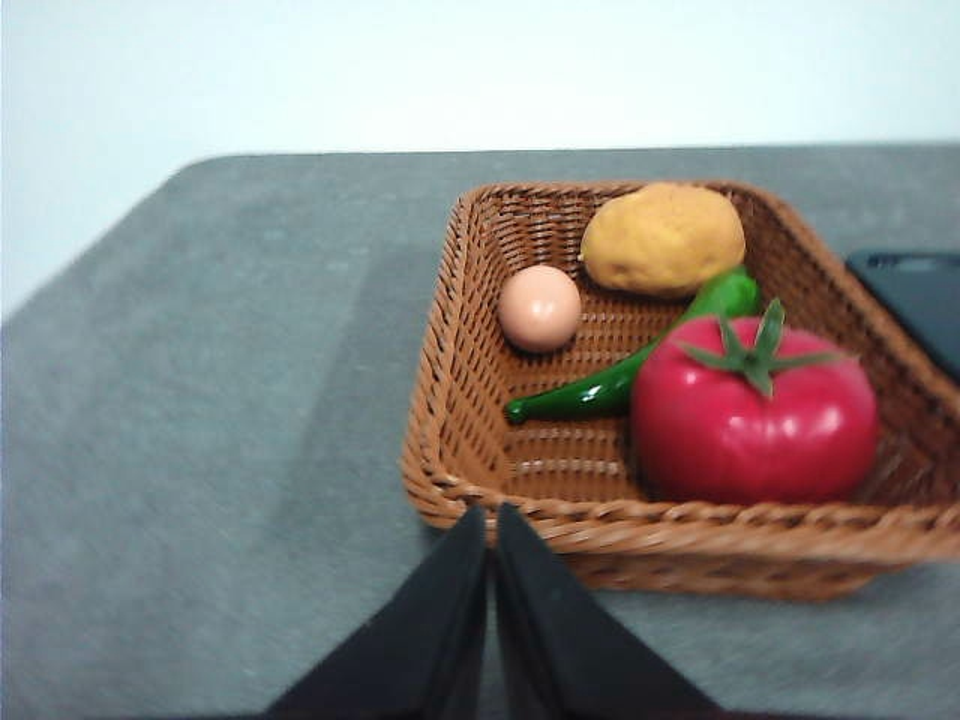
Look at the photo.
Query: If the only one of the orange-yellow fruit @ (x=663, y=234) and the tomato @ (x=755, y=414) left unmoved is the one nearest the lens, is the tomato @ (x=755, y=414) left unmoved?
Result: yes
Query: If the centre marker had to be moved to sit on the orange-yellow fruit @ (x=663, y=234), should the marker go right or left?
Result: right
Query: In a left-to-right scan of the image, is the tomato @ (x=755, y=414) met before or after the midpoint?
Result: after
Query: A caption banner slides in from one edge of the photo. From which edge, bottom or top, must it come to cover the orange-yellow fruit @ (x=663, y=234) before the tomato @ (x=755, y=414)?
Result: top
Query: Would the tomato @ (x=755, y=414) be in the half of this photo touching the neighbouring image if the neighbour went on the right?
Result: yes
